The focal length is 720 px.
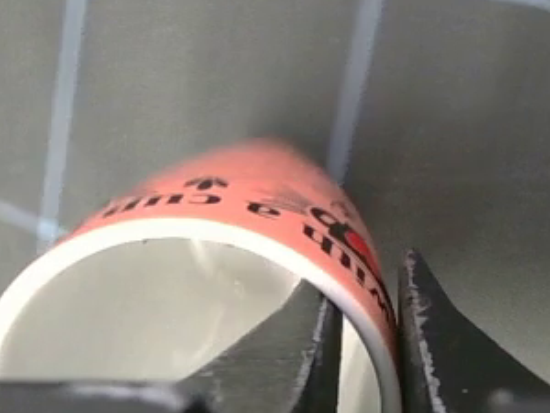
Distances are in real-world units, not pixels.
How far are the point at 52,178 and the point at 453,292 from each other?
0.147 m

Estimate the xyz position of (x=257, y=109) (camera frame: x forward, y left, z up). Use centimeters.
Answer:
(21.1, 0.5, 2.8)

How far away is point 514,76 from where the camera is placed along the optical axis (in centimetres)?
17.0

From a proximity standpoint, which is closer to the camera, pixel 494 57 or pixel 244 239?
pixel 244 239

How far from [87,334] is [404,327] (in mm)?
67

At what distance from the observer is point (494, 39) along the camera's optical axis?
0.562 feet

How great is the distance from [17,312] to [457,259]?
0.108m

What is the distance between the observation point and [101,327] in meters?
0.152

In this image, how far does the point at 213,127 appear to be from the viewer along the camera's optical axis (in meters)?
0.221

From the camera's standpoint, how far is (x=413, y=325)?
10.4 centimetres

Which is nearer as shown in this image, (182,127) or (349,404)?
(349,404)

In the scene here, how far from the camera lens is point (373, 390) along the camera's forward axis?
0.420 feet

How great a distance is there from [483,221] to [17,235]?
173 mm

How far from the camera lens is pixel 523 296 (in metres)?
0.177

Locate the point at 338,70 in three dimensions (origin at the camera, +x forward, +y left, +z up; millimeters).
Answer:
(196, -18, 37)

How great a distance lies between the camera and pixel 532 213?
17.2 cm

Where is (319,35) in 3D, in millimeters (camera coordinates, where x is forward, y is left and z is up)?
(197, -13, 47)

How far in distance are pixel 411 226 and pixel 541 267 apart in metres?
0.036

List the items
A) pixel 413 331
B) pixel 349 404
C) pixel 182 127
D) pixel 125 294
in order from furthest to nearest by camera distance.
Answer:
pixel 182 127
pixel 125 294
pixel 349 404
pixel 413 331

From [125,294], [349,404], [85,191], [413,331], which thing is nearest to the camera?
[413,331]

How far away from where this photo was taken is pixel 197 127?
22.4cm

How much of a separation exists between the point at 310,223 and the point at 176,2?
120 mm

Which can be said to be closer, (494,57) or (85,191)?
(494,57)
